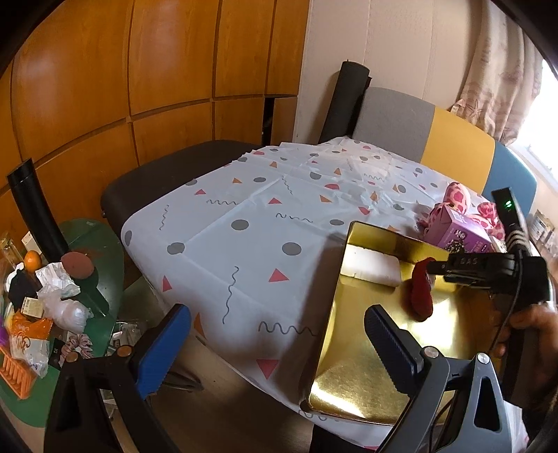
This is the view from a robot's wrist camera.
Between the point at <339, 191> and the point at <293, 235>, how far is it?
A: 100 millimetres
B: 204 millimetres
C: 49 millimetres
B
How much deeper does the point at <339, 191> sit in the image than the point at <252, 250>?
A: 158 millimetres
B: 102 millimetres
A
camera to the point at <441, 223> distance pls
A: 757 millimetres
B: 1199 millimetres
C: 302 millimetres
D: 479 millimetres
C
Of the point at <372, 177> and the point at <367, 305>, which lies nearer to the camera?
A: the point at <372, 177>
B: the point at <367, 305>
B
Camera-to-point at <293, 235> range?
A: 109 millimetres
B: 244 millimetres
C: 366 millimetres
D: 163 millimetres
C
How far from the point at <252, 250> is the point at <367, 305>?
A: 189 millimetres
B: 322 millimetres
A
Give the depth of the point at <345, 273> relative to the camera.
A: 296 millimetres
B: 1346 millimetres
C: 2870 millimetres
D: 631 millimetres
A
